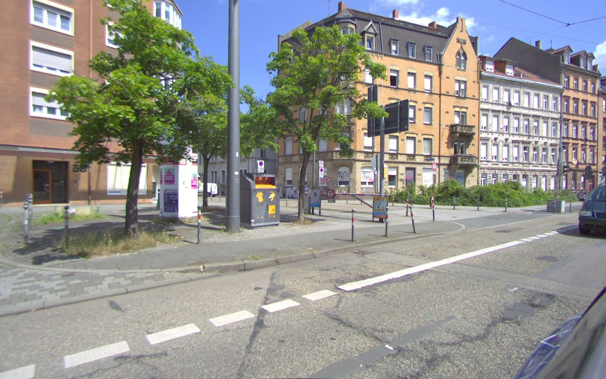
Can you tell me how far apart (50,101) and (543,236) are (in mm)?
13450

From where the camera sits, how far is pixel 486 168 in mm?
37945

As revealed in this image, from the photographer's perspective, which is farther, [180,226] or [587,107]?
[587,107]

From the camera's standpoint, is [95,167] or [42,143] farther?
[95,167]

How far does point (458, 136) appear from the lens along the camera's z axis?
3579 centimetres

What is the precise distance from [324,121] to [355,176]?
1873 centimetres

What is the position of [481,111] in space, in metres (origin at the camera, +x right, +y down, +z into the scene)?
(21.80, -8.52, 37.45)

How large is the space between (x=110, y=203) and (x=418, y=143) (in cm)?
2982

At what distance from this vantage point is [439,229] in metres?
11.4

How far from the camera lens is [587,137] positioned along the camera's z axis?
4472 centimetres

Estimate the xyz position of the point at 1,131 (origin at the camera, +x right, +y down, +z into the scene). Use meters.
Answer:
(-17.21, -3.00, 18.12)

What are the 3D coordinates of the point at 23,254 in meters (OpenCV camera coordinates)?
(-5.98, 1.44, 6.81)

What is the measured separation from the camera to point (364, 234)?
9.74 meters

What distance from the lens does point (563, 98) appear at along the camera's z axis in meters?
42.8

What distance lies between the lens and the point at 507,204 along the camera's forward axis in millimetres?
23011

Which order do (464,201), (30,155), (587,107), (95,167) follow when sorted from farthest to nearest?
(587,107) > (464,201) > (95,167) > (30,155)

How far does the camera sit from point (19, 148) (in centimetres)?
1822

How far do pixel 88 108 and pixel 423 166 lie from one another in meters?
34.6

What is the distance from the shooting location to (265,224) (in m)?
10.5

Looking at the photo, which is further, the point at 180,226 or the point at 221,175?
the point at 221,175

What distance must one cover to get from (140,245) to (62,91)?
3.51 m

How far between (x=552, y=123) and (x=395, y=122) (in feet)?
137

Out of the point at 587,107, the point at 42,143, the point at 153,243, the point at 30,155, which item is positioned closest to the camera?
the point at 153,243
